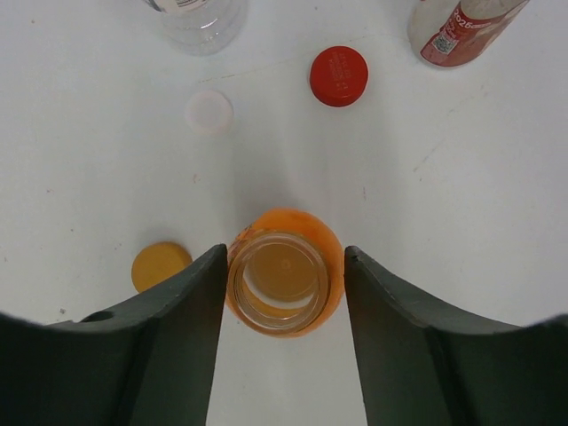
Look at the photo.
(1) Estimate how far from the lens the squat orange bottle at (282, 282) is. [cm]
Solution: 14.5 centimeters
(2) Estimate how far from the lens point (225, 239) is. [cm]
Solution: 24.2 centimeters
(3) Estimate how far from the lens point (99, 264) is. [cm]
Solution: 24.4 centimeters
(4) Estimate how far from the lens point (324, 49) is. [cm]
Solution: 24.9 centimeters
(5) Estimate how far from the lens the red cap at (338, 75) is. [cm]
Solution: 23.7 centimeters
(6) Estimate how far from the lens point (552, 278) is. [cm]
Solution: 23.2 centimeters
